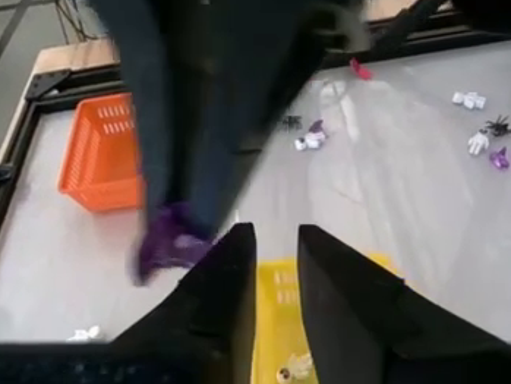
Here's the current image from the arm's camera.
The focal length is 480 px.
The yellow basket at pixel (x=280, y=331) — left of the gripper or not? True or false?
false
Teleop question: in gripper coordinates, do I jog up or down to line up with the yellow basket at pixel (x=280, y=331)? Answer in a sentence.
For pointing at the yellow basket at pixel (x=280, y=331), the required vertical shift in the gripper's frame is down.
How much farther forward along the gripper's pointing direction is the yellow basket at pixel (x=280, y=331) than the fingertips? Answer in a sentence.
The yellow basket at pixel (x=280, y=331) lies ahead of the gripper tips, along the gripper axis, by 23.5 cm.
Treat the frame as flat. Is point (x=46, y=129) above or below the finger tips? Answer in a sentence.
Point (x=46, y=129) appears above the finger tips in the frame.
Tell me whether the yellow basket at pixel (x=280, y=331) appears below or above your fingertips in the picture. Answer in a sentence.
The yellow basket at pixel (x=280, y=331) appears below the fingertips in the picture.
